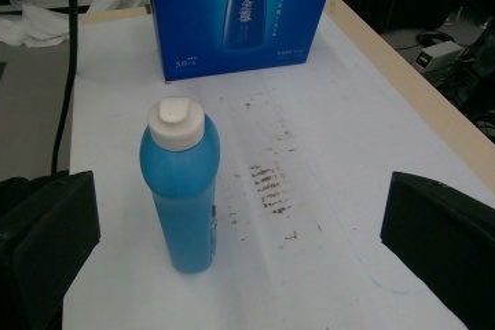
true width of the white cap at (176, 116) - 0.03 m
